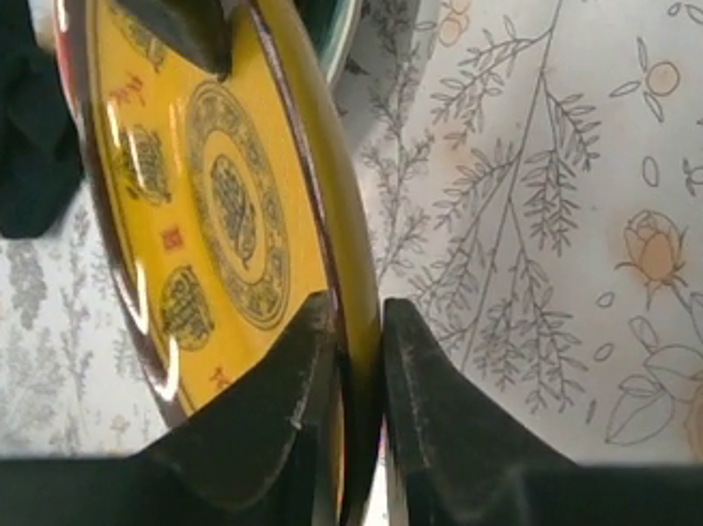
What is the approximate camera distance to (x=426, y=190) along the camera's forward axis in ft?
0.943

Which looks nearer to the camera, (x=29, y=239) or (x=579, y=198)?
(x=579, y=198)

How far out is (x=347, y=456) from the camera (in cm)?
12.7

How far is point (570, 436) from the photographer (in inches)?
10.14

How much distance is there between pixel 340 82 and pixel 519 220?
0.302ft

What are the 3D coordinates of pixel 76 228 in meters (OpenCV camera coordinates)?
(-0.152, -0.019, 0.470)

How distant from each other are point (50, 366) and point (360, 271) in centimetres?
42.8

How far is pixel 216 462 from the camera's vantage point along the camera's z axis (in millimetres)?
77

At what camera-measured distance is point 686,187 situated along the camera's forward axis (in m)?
0.223

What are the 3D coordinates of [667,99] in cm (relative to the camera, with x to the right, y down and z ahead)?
(8.6, -4.4, 22.4)

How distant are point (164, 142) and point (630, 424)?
0.498 ft

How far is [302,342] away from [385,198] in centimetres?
18.9

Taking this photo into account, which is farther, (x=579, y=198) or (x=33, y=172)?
(x=33, y=172)

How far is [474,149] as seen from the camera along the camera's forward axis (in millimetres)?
272

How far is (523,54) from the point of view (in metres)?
0.254

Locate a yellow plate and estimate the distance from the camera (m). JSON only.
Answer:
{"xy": [205, 205], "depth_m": 0.207}

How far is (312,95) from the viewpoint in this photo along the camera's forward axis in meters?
0.124

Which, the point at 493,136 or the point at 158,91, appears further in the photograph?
the point at 493,136
